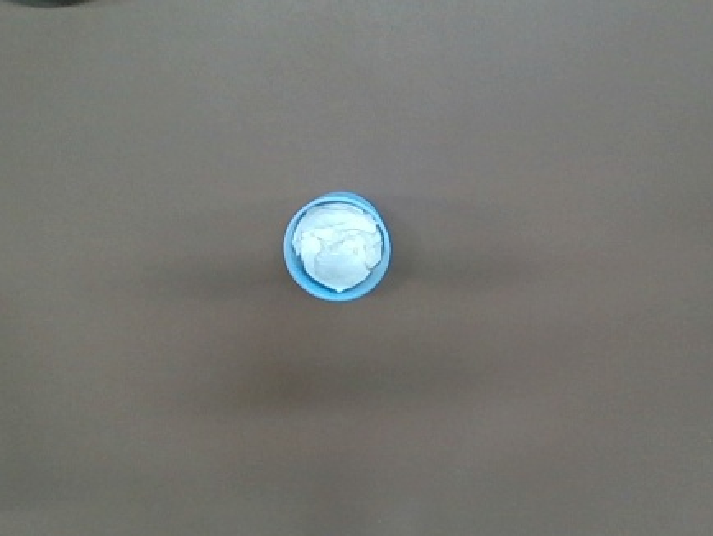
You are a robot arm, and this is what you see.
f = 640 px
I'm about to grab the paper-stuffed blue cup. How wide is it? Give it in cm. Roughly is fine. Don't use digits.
Eight centimetres
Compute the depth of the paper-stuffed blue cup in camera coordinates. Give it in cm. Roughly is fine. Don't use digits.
Fifty centimetres
